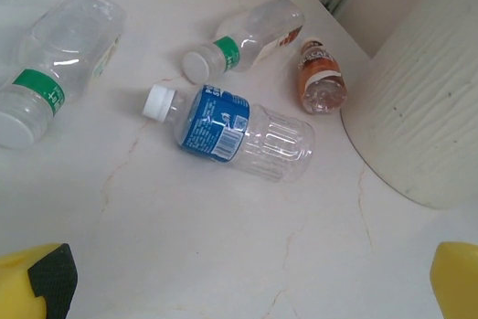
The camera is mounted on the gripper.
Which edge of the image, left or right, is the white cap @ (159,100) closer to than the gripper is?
Left.

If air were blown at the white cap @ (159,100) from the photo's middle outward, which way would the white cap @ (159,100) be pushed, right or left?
Left.

